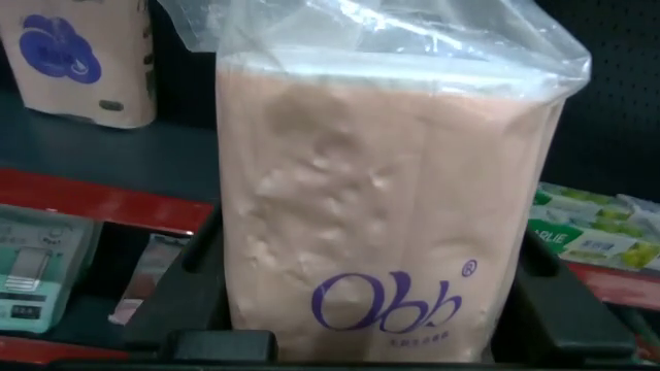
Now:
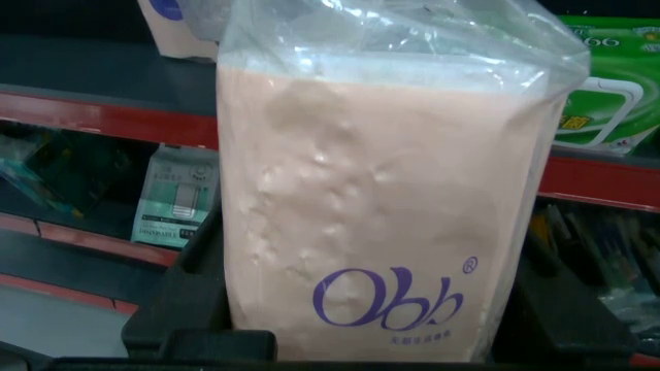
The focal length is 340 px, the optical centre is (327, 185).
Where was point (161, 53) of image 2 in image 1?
[26, 105]
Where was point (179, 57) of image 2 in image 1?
[51, 112]
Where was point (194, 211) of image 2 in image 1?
[38, 283]
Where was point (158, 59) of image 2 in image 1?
[22, 112]
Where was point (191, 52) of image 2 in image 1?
[67, 108]
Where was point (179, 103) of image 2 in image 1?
[45, 163]
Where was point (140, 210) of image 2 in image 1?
out of view
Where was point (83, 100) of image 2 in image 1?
out of view
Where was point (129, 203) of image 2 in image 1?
out of view
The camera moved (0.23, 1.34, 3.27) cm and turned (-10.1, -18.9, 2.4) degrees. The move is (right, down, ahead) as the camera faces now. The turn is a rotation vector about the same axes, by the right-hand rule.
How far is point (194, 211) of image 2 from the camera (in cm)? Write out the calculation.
Same point in image 1: (38, 283)
Lens distortion: small
Corrected for the turn = (38, 283) rotated by (10.1, 18.9, -2.4) degrees = (201, 216)
Disparity in x = 201 - 194 = 7 px, too small to triangulate
Depth by eye ≈ 74.3 cm
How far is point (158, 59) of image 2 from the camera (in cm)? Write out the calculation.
Same point in image 1: (22, 112)
Lens distortion: small
Corrected for the turn = (22, 112) rotated by (10.1, 18.9, -2.4) degrees = (171, 76)
Disparity in y = 76 - 59 = 17 px
Pixels from centre = 76 - 185 = -109 px
Depth = (focal length · move down - pixels from centre · move ahead) / disparity = (340 · 1.34 - (-109) · 3.27) / 17 = (455.6 - (-356.43)) / 17 = 812.03 / 17 = 47.8 cm
